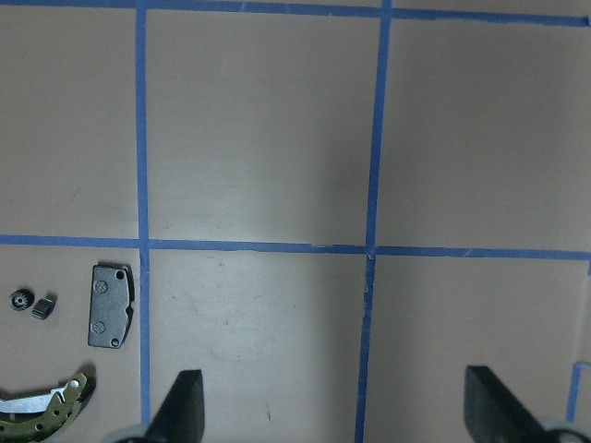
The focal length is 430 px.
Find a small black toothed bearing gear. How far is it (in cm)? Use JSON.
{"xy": [21, 299], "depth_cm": 44.6}
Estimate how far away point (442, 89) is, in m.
0.431
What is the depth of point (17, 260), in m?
0.450
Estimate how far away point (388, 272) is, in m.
0.458
